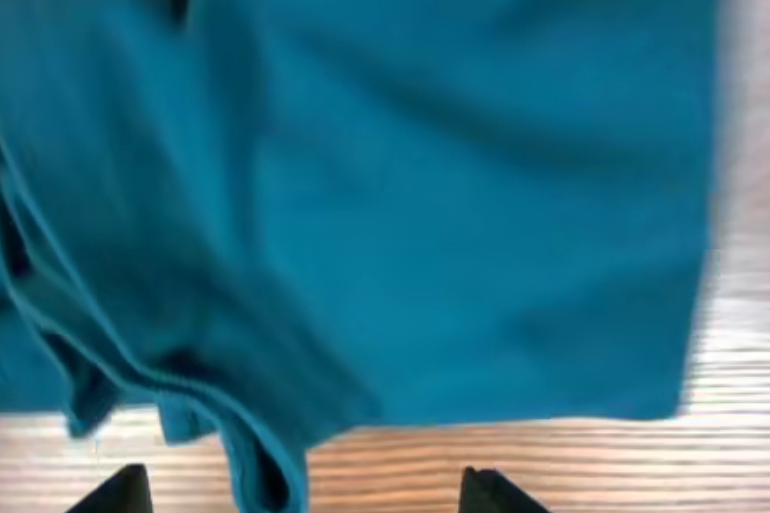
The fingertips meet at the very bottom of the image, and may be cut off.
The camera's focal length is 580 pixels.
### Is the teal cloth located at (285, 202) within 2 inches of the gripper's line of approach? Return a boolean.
true

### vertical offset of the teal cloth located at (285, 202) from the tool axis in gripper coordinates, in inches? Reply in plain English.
The gripper should go 0.9 inches up.

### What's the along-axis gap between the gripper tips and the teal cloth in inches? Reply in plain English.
About 3.5 inches.

